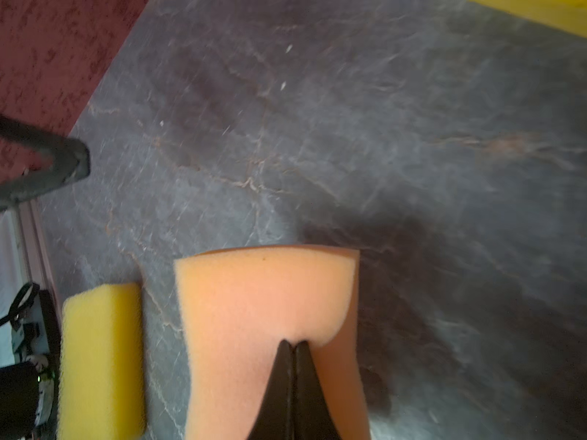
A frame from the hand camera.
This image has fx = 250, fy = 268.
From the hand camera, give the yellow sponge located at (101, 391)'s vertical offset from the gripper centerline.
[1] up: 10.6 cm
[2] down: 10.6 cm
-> 2
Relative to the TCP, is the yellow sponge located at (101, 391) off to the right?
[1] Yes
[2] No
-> 2
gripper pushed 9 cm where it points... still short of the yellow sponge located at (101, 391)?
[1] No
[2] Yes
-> 1
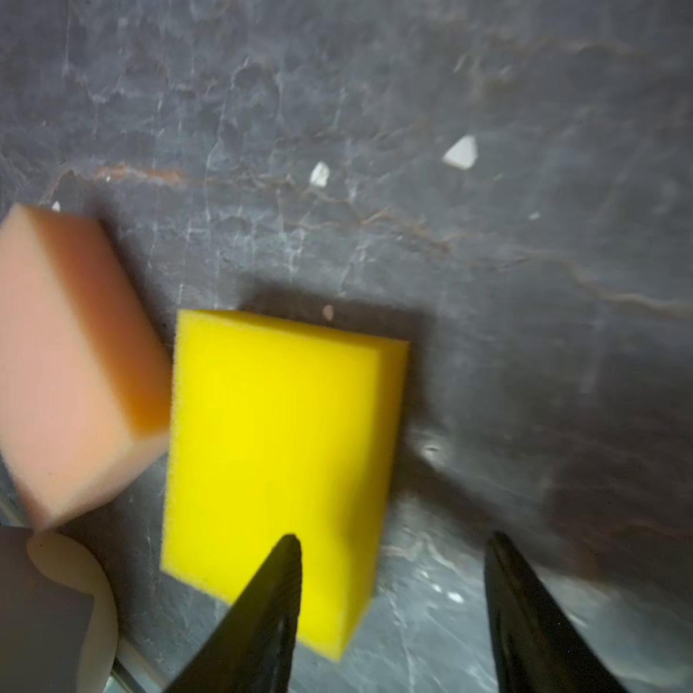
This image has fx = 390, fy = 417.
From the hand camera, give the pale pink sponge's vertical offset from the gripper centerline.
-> Up: 1.9 cm
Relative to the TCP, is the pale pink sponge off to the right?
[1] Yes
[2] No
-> 2
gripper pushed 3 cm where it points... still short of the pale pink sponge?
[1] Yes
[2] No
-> 1
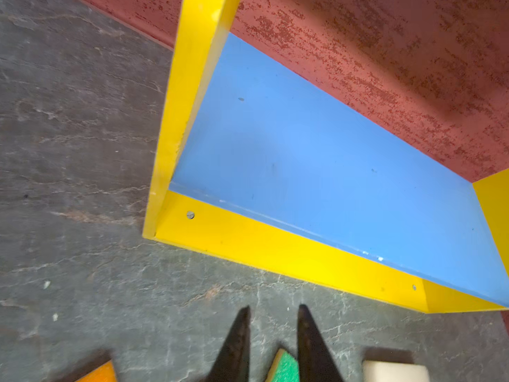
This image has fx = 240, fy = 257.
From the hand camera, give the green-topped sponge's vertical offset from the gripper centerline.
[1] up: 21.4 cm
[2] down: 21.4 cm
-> 2
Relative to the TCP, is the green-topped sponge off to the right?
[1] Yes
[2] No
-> 1
